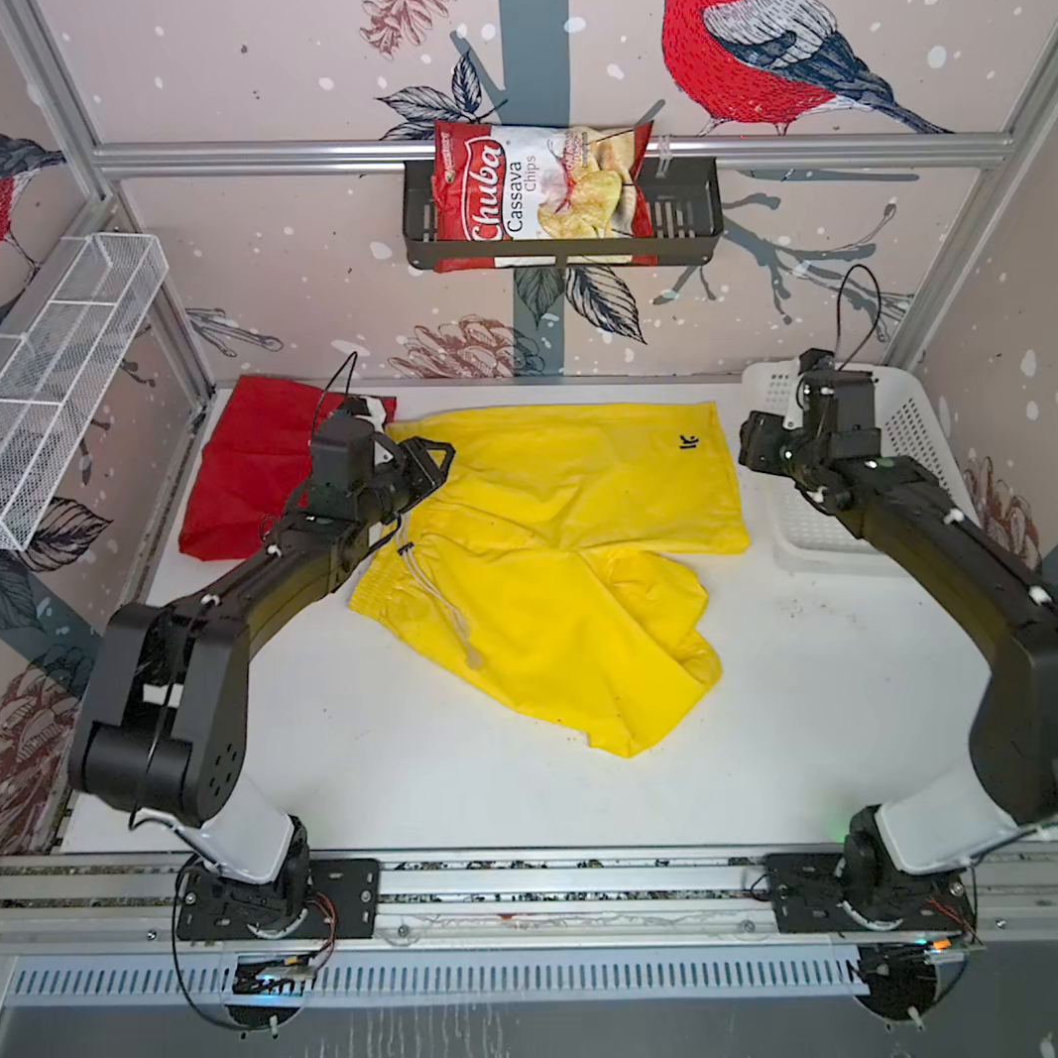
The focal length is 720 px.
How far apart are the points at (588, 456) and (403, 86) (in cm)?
58.1
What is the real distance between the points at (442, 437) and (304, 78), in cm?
52.7
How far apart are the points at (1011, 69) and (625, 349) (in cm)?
63.5
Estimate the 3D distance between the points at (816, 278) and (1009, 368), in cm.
30.8
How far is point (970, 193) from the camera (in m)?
1.02
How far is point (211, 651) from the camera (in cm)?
47.0
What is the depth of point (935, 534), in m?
0.56
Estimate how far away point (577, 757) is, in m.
0.84
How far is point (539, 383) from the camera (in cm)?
130.1
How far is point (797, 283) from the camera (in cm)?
116.1
